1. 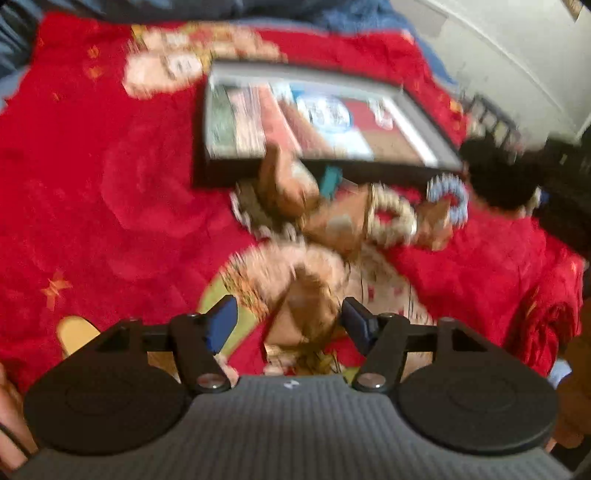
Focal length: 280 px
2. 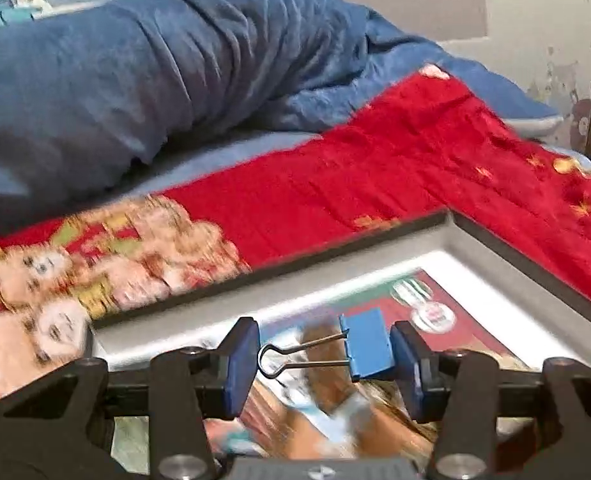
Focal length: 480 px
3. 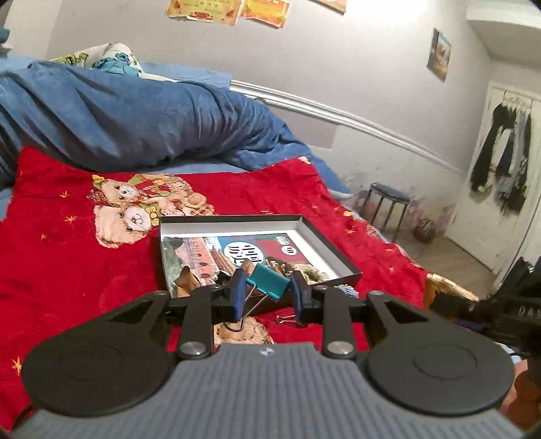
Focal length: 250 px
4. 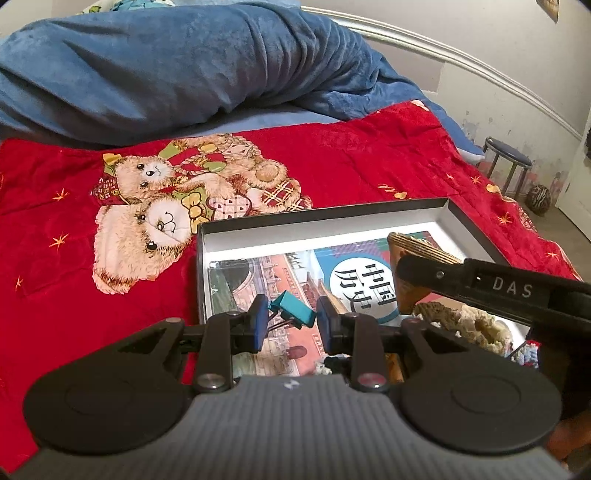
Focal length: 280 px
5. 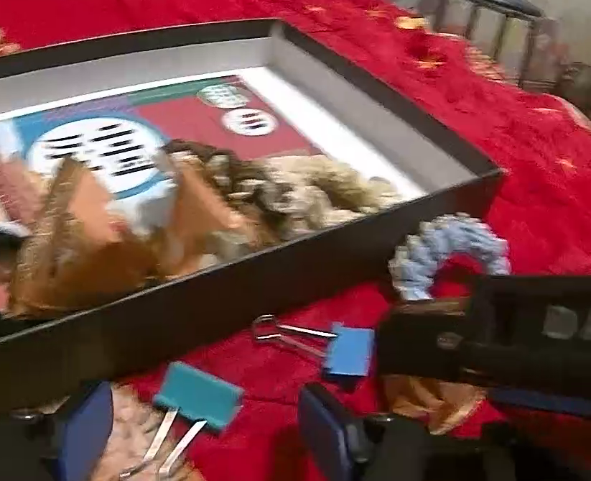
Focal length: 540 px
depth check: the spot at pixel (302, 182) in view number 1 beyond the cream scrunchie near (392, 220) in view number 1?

no

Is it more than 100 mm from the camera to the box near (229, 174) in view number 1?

yes

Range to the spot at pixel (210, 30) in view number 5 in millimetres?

Maybe 358 mm.

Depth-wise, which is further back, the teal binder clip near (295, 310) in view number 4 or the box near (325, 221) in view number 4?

My answer is the box.

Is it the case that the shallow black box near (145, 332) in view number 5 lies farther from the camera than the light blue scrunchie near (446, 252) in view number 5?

no

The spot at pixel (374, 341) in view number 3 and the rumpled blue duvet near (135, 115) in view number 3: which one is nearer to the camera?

I'd say the spot at pixel (374, 341) in view number 3.

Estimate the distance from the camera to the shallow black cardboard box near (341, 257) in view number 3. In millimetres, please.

Around 470 mm.

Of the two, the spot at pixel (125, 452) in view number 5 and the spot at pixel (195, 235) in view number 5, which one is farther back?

The spot at pixel (195, 235) in view number 5 is more distant.

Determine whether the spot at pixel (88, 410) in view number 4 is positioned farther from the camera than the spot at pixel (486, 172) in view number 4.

no

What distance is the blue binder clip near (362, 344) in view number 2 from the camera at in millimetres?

I'd estimate 152 mm.

